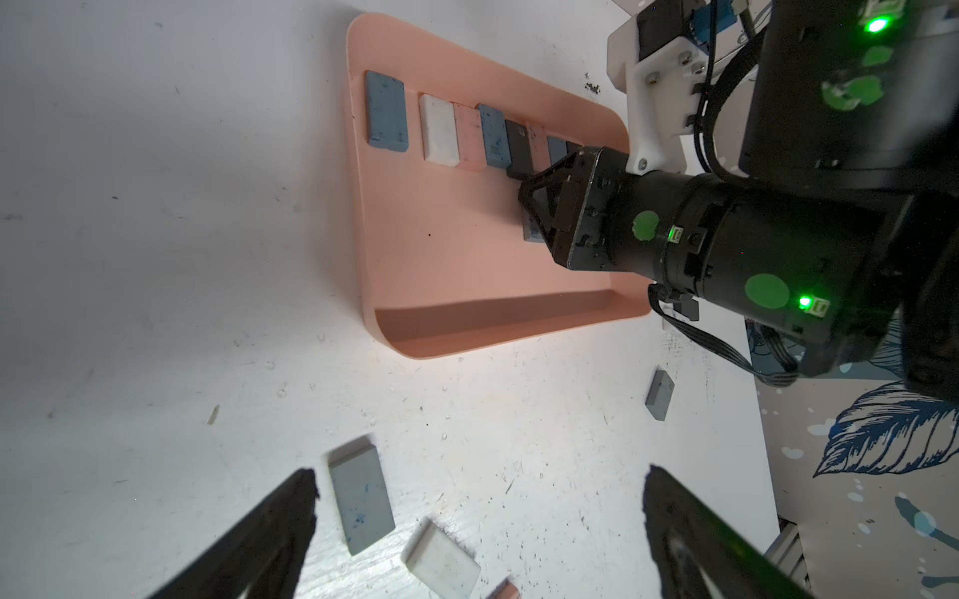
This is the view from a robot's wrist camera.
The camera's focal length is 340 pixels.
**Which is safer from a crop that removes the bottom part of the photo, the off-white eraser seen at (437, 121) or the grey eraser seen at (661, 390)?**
the off-white eraser

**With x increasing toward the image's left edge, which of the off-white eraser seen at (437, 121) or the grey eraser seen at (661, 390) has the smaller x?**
the grey eraser

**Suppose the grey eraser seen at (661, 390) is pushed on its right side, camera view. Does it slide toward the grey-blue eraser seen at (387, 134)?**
yes

